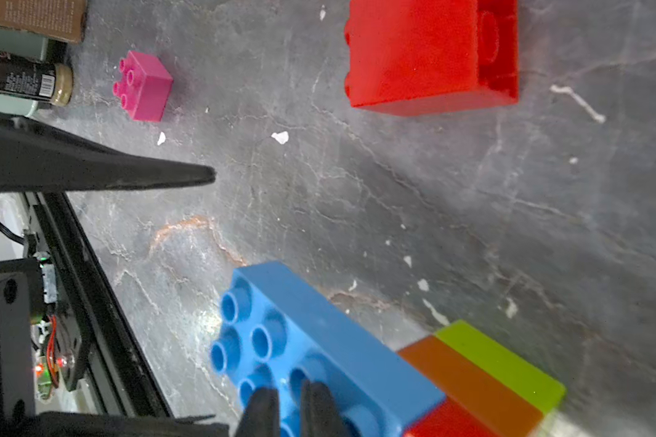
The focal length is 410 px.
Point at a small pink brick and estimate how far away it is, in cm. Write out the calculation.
Location: (143, 86)
Edges: (133, 119), (150, 55)
Size in the image = √((150 - 133)² + (119 - 55)²) = 66 px
Real size ≈ 4.0 cm
Distance from the camera = focal length × real size / size in the image = 410 × 4.0 / 66 = 24.8 cm
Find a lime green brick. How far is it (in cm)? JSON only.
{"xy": [505, 365], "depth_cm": 11.5}
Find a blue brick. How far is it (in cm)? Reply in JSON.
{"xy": [287, 340], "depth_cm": 10.9}
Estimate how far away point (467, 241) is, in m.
0.132
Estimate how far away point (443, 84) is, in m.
0.106
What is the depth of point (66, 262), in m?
0.398
